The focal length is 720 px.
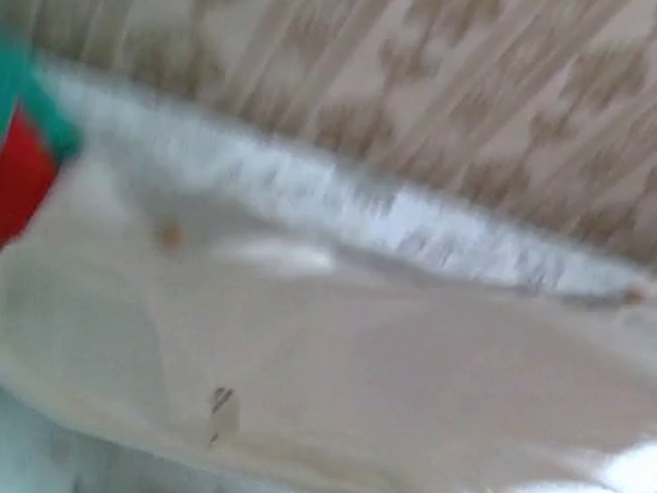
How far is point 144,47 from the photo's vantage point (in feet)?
1.684

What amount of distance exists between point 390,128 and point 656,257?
359mm

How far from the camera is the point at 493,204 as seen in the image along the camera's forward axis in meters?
0.657

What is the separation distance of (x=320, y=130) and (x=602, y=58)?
220 mm

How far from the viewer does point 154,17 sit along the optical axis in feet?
1.619

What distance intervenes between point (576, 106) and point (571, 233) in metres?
0.179

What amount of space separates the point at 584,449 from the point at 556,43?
14.19 inches

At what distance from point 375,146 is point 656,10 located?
23.3 centimetres

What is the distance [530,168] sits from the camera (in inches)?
24.34

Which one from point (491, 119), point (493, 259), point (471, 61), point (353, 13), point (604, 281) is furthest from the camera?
point (604, 281)

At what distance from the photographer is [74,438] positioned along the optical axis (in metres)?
0.381

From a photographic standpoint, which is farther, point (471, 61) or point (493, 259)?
point (493, 259)

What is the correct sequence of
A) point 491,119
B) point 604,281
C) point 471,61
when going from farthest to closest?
point 604,281
point 491,119
point 471,61

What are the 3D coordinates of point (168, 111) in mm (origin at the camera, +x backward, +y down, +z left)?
(-524, -92, 108)

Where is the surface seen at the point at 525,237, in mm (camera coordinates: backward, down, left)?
(-645, -9, -180)

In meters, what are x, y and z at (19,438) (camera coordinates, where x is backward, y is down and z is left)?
(-0.370, 0.095, 0.151)

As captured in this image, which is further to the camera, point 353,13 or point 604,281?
point 604,281

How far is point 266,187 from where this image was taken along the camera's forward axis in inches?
20.88

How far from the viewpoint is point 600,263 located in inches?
26.86

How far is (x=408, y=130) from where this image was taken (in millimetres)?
579

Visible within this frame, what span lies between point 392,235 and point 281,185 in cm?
9.5

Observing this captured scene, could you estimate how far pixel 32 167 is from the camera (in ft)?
1.045

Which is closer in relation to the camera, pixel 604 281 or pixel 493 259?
pixel 493 259
